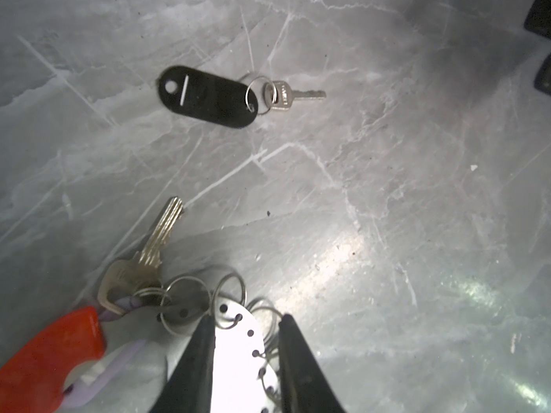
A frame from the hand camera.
direction to move the small silver key at (281,99) to reach the small metal key at (131,274), left or right: left
Toward the black tag at (202,96), the small metal key at (131,274) must move in the image in this vertical direction: up.
Considering only the image's vertical axis, the way the small metal key at (131,274) lies from the small silver key at (281,99) is down.
Looking at the black tag at (202,96), you'd find the gripper off to the right in this shot.
